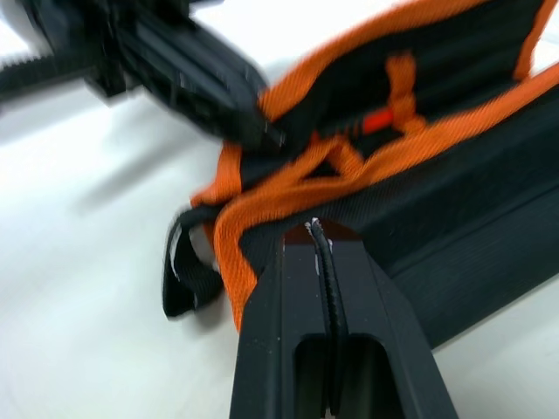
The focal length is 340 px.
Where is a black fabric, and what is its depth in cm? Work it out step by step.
Position in the image: (490, 176)
Opposite edges: (402, 173), (471, 324)
Span in pixels = sqrt((471 - 402)^2 + (324 - 173)^2) = 166 px
Real span ≈ 5.8 cm
Distance = focal length * real span / span in pixels = 340 * 5.8 / 166 = 11.9 cm
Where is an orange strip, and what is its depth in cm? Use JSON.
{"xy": [263, 204], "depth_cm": 12.4}
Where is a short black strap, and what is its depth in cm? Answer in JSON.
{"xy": [193, 284], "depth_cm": 11.5}
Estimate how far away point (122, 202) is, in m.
0.155
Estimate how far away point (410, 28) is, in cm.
12.6
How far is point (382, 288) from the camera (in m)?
0.066
